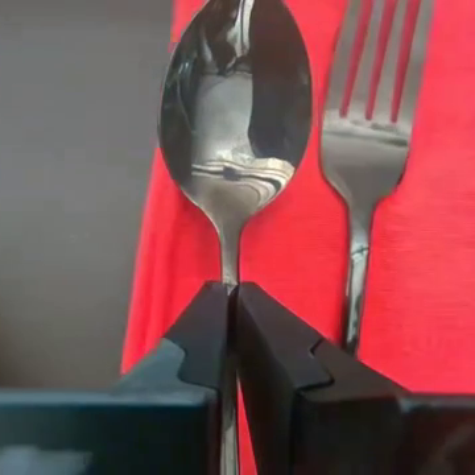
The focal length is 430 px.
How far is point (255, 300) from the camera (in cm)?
9.2
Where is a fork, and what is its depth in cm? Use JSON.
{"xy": [383, 34], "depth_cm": 12.9}
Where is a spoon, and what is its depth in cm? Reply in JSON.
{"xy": [236, 90], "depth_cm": 11.1}
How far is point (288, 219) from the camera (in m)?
0.129
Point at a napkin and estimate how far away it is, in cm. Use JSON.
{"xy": [474, 329], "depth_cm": 12.0}
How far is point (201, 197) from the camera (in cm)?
11.2
